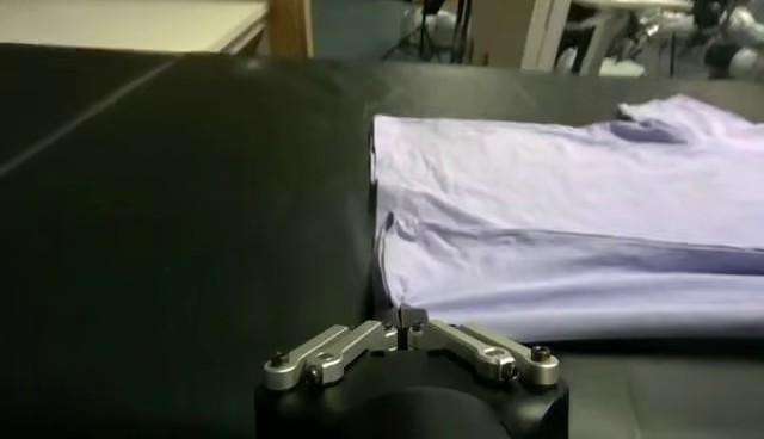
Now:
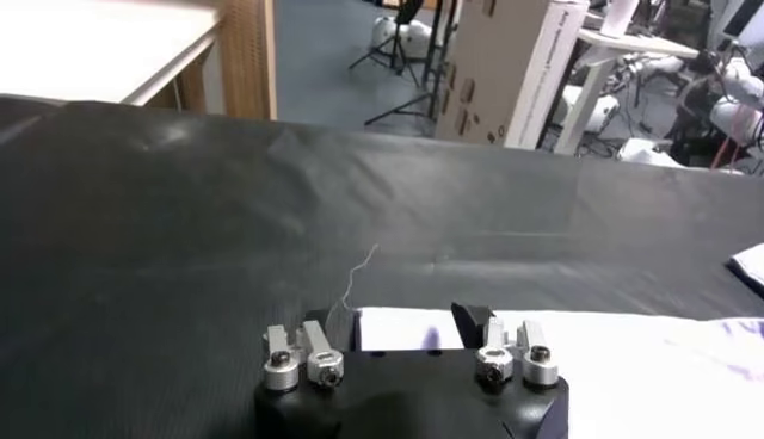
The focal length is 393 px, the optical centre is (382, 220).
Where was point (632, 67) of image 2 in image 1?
[648, 30]
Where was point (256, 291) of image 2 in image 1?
[307, 124]
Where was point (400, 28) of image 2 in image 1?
[426, 17]
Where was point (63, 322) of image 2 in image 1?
[216, 132]
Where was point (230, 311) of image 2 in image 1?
[295, 130]
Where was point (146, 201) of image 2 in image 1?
[243, 93]
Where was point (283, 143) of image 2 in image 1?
[320, 69]
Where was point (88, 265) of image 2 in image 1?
[221, 115]
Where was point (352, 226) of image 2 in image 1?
[362, 102]
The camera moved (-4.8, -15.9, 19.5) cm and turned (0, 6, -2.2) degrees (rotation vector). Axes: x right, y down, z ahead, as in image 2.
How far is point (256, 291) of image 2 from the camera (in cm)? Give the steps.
Match in image 1: (307, 124)
Lens distortion: small
Without the rotation = (307, 124) rotated by (0, -6, 2.2) degrees = (267, 118)
Parallax in y = 118 − 291 = -173 px
Pixels from centre = 118 − 220 = -102 px
Depth = (focal length × move down − pixels from centre × move ahead) ÷ parallax = (393 × (-15.9) − (-102) × 19.5) ÷ (-173) = (-6248.7 − (-1989)) ÷ (-173) = -4259.7 ÷ (-173) = 24.6 cm
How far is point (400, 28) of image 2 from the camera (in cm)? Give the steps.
Match in image 1: (426, 17)
Lens distortion: small
Without the rotation = (426, 17) rotated by (0, -6, 2.2) degrees = (392, 20)
Parallax in x = 392 − 400 = -8 px, too small to triangulate
Depth ≈ 330.9 cm
